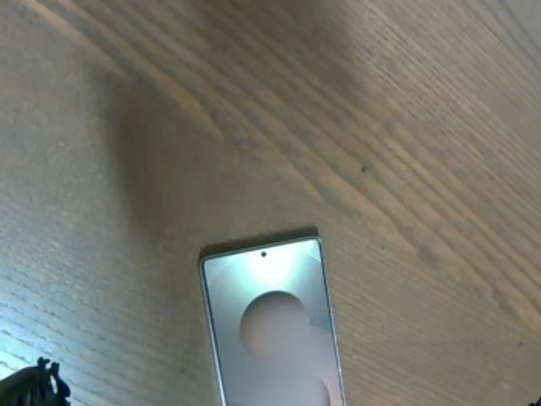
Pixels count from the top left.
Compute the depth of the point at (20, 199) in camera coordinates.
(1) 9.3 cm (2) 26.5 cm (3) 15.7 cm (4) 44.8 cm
2
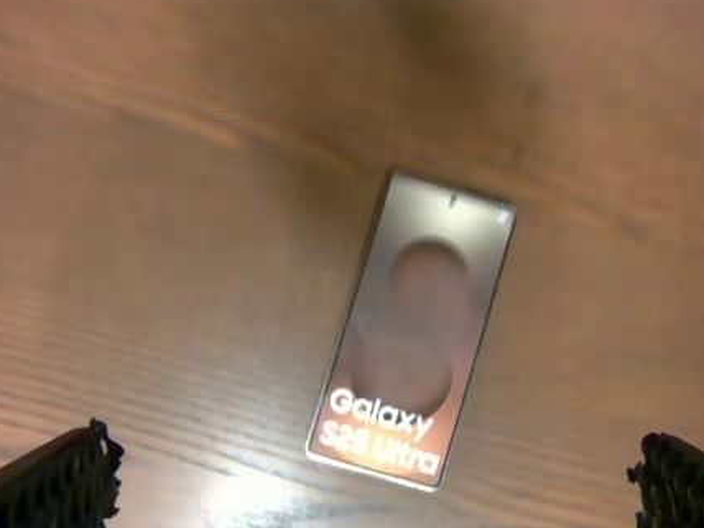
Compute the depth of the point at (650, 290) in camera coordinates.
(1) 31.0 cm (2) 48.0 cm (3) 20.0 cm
1
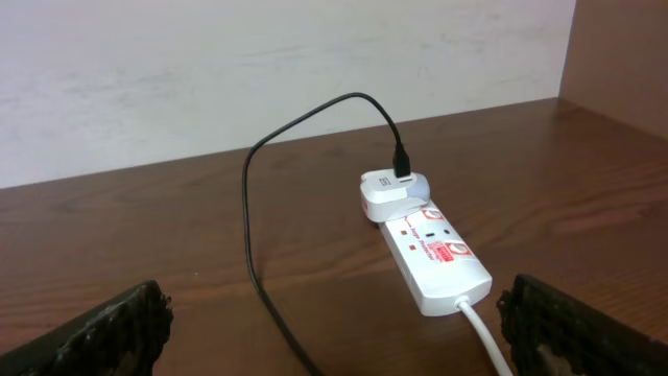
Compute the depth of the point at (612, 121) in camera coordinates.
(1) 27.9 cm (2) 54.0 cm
2
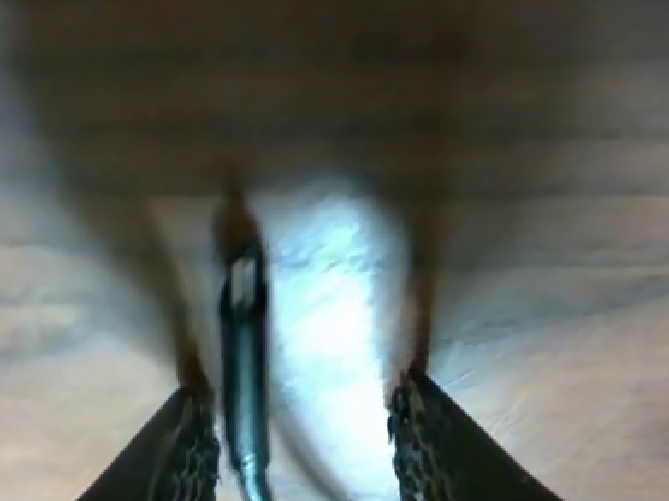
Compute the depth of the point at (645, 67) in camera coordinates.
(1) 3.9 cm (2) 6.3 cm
2
